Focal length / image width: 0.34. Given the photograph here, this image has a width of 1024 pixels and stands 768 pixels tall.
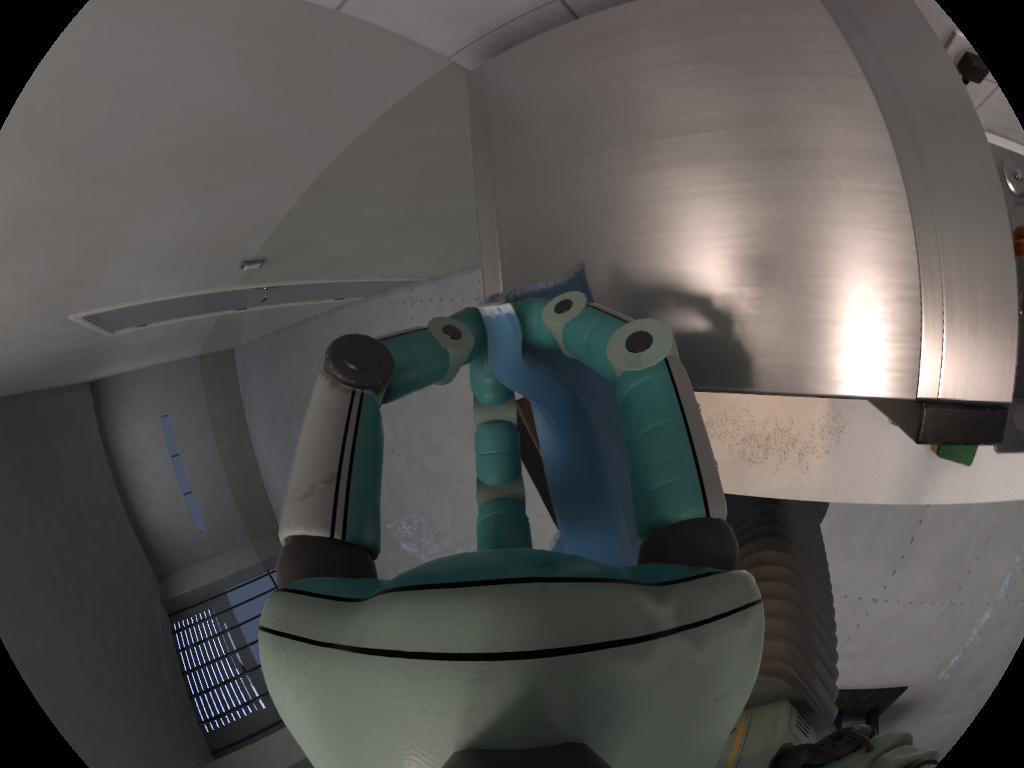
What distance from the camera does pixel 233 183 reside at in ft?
1.325

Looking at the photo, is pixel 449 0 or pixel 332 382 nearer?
pixel 332 382

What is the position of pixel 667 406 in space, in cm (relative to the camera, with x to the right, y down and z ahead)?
(3.1, 0.5, 6.5)

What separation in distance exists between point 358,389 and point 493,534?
0.066 m

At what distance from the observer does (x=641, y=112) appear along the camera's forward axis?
19.2 cm

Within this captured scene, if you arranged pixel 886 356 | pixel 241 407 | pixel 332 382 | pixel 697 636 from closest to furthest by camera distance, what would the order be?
pixel 697 636, pixel 332 382, pixel 886 356, pixel 241 407

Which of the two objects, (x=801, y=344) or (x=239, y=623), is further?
(x=239, y=623)

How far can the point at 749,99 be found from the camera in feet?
0.463

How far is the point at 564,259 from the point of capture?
0.861ft

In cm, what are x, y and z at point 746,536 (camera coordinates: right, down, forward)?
(51.9, 33.8, 58.7)

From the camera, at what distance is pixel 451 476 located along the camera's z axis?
2.352 m

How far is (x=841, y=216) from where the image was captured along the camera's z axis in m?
0.130

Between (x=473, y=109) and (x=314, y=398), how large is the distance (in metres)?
0.357

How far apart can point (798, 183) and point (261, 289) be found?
1.945 m

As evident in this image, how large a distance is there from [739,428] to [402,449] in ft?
8.507

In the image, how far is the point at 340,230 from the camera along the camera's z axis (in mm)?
852

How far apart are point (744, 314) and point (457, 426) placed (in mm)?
2096

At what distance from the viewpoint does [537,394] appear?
112mm

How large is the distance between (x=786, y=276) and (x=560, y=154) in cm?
19.8

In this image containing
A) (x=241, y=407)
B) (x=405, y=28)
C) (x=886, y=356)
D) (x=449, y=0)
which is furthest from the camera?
(x=241, y=407)

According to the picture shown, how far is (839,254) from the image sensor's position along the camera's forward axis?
0.138 metres

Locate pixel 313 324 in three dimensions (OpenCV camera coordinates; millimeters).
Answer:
(-2224, -667, 3382)

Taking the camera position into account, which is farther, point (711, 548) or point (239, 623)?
point (239, 623)
